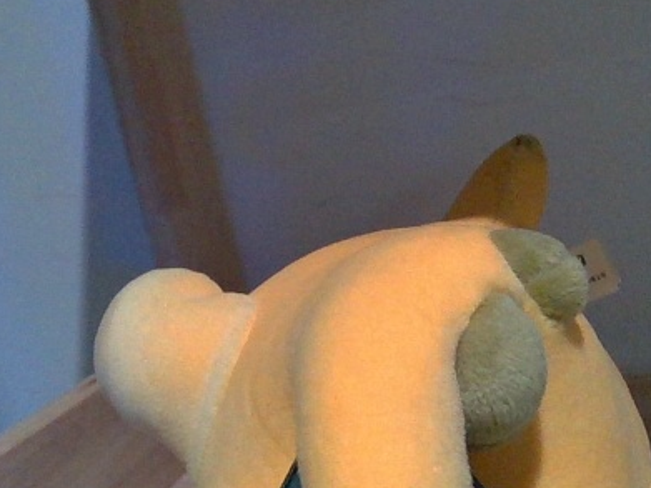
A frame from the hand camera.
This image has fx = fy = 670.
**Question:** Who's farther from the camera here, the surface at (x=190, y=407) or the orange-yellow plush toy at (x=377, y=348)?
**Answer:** The surface at (x=190, y=407) is the farther one.

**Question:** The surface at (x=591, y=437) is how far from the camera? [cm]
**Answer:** Maybe 11.1 cm.

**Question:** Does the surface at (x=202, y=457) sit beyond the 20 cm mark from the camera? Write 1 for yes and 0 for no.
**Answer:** 0

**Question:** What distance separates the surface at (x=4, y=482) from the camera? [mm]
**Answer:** The camera is 254 mm from the surface at (x=4, y=482).

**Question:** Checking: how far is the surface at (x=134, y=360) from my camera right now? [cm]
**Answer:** Approximately 15.2 cm.

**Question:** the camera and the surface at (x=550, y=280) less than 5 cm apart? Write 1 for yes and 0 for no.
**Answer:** 0

